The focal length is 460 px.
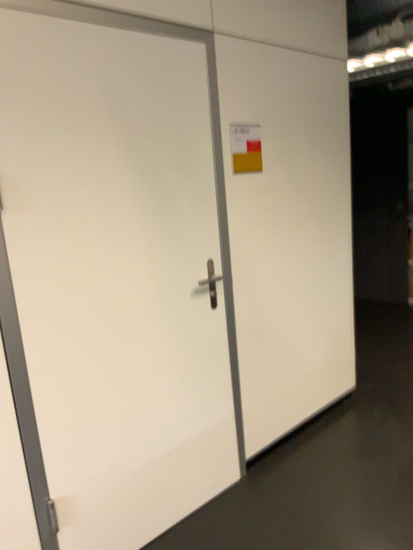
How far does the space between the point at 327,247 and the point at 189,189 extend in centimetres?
112

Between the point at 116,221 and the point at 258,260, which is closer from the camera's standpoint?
the point at 116,221

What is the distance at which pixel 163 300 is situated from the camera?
1.91 m

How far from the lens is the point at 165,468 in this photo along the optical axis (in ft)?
6.55

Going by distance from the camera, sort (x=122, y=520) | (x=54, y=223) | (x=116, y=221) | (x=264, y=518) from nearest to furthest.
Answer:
(x=54, y=223) < (x=116, y=221) < (x=122, y=520) < (x=264, y=518)

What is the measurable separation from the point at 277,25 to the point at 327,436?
218 centimetres

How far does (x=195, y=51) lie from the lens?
6.29 ft

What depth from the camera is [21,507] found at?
5.12ft

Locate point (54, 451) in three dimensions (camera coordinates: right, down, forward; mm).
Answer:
(-538, 623, 1627)

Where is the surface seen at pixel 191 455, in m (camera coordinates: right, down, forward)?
(-0.07, 0.82, 2.10)

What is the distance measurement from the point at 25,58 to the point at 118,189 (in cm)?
51

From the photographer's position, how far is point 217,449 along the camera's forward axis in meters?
2.21

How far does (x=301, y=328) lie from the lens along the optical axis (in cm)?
262

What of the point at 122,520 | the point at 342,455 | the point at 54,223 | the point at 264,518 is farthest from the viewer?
the point at 342,455

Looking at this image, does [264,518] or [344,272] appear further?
[344,272]

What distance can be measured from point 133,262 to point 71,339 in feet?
1.23

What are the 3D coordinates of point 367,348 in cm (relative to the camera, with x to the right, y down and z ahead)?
(132, 61, 382)

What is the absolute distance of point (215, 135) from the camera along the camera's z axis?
203 centimetres

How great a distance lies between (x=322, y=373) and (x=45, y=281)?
1.87 m

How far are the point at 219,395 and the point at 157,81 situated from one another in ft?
4.58

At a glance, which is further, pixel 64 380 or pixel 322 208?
pixel 322 208

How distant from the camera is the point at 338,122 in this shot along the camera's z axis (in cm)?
270

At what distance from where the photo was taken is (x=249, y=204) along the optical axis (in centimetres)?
223
